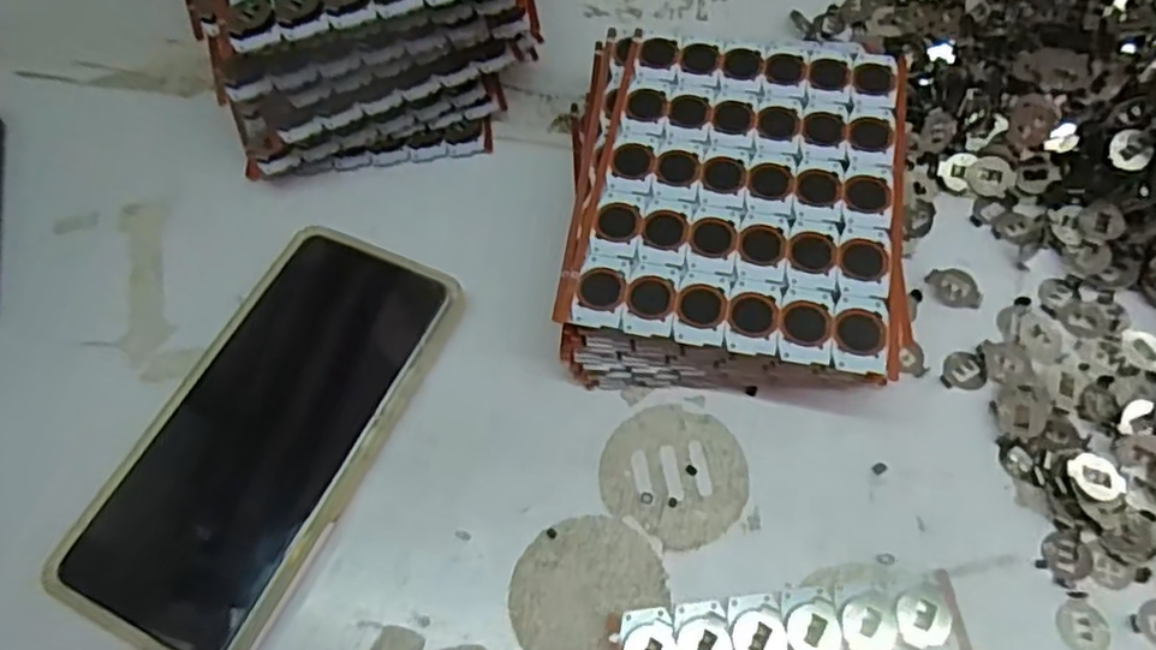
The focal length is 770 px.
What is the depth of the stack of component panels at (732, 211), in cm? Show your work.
Endpoints: (736, 45), (736, 389)
True span ≈ 14.3 cm
Apparent span = 389 - 45 = 344 px
Depth = focal length * true span / apparent span = 770 * 14.3 / 344 = 32.0 cm
